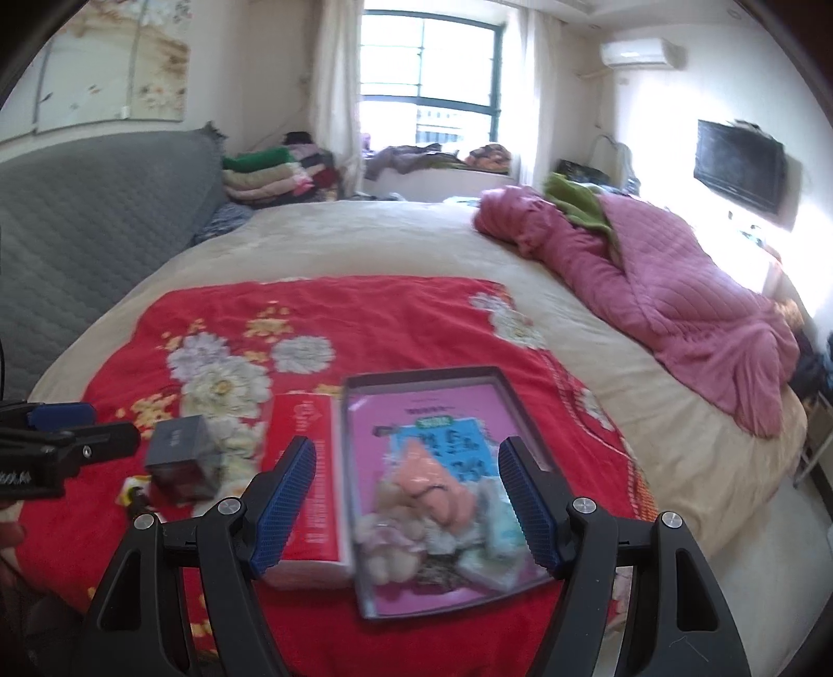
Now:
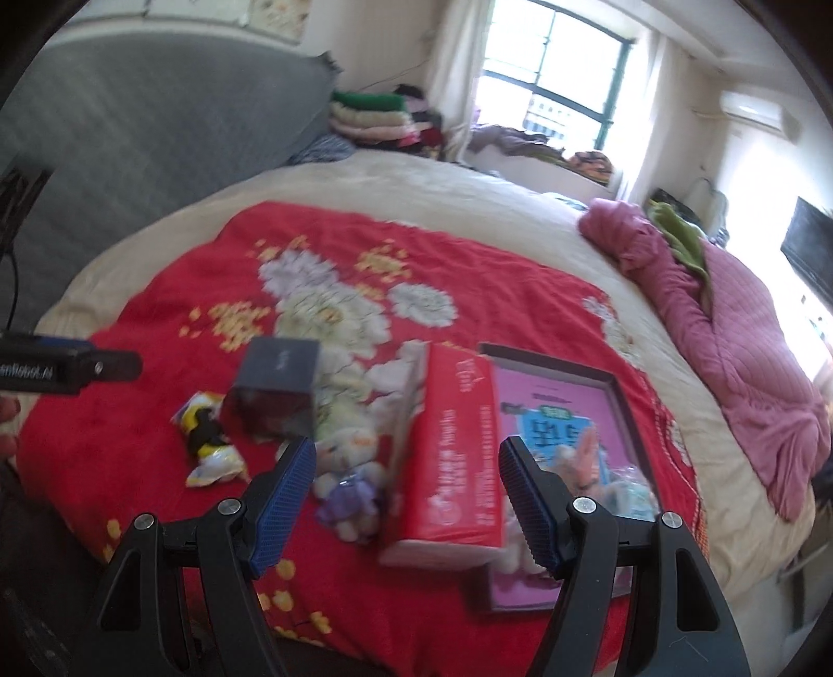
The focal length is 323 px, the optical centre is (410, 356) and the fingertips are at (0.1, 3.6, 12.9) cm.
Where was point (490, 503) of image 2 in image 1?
[321, 524]
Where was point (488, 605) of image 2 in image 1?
[362, 615]
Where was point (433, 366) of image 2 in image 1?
[276, 415]
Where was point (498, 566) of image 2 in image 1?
[370, 578]
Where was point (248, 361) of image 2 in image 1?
[152, 444]
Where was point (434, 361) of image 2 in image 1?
[277, 410]
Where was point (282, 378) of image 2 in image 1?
[176, 453]
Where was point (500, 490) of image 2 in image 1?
[336, 511]
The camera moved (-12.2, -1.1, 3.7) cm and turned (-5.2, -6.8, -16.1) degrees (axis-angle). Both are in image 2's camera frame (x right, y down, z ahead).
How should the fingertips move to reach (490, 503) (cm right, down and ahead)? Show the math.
In image 1: (321, 524)
Lens distortion: too large to triangulate
Depth by eye ≈ 19.2 cm
Right of the camera ≈ 5.2 cm
Down from the camera ≈ 9.7 cm
From the fingertips = (right, down, depth) - fingertips = (5.2, 9.7, 19.2) - (0.1, 3.6, 12.9) = (5.1, 6.1, 6.3) cm
Between the fingers? no
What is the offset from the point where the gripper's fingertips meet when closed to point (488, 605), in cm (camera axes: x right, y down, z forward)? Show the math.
In image 1: (362, 615)
Lens distortion: too large to triangulate
Depth by eye ≈ 18.0 cm
Right of the camera ≈ 5.7 cm
Down from the camera ≈ 18.3 cm
From the fingertips = (right, down, depth) - fingertips = (5.7, 18.3, 18.0) - (0.1, 3.6, 12.9) = (5.6, 14.7, 5.1) cm
Between the fingers? no
